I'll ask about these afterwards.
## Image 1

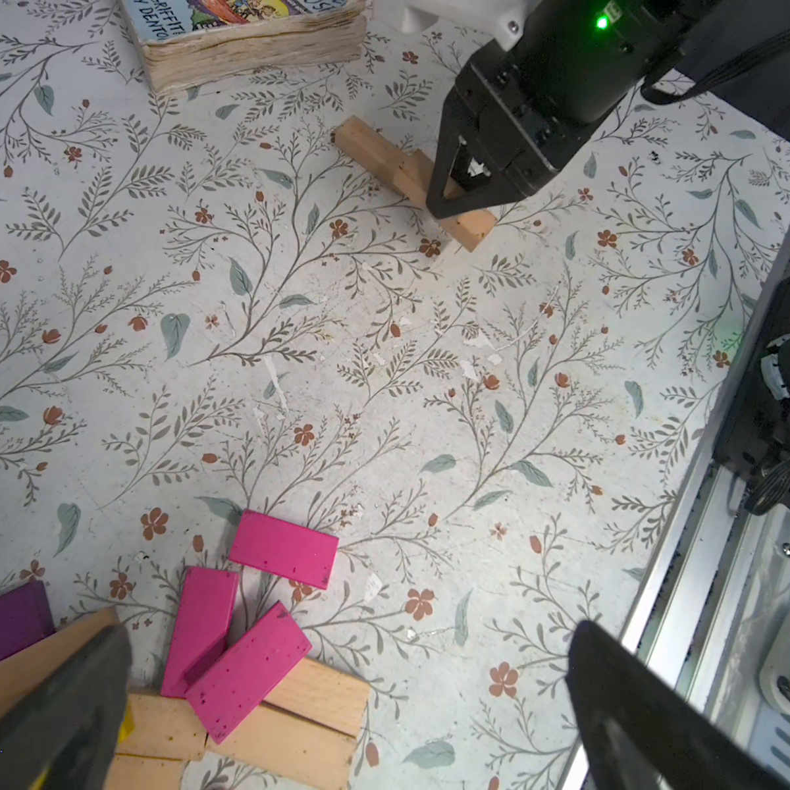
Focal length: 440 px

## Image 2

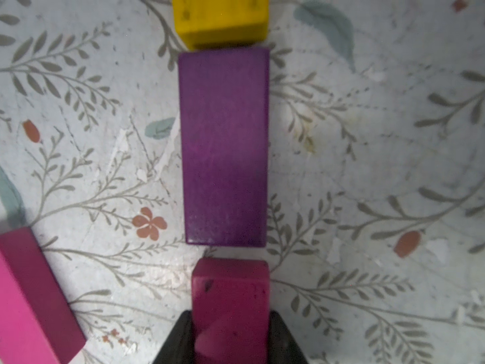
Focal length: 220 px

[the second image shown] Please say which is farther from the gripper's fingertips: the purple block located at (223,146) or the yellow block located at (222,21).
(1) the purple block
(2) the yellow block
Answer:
(2)
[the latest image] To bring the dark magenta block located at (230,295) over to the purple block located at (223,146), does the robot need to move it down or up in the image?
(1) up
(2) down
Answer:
(1)
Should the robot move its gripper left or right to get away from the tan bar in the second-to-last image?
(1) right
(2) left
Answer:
(1)
